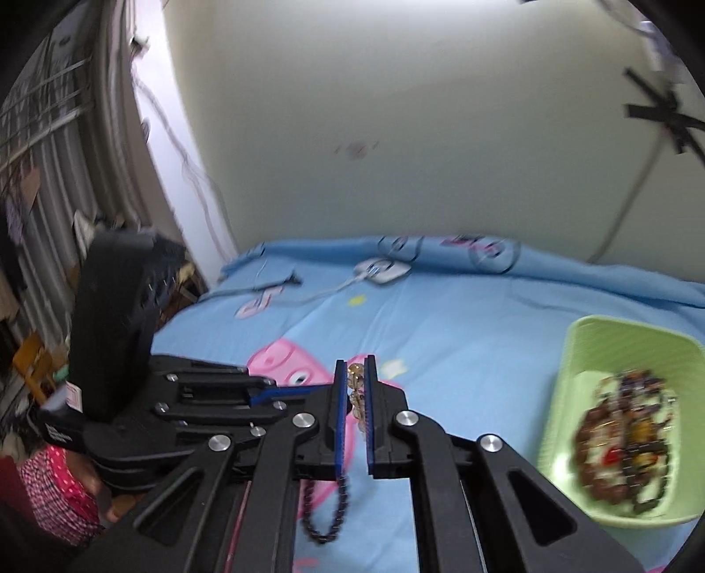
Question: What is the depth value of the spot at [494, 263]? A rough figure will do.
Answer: 33 cm

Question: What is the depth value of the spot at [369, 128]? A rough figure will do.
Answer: 35 cm

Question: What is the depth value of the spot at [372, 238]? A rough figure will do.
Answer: 47 cm

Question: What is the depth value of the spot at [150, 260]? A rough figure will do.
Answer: 8 cm

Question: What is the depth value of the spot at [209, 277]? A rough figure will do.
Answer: 76 cm

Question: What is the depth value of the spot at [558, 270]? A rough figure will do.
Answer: 27 cm

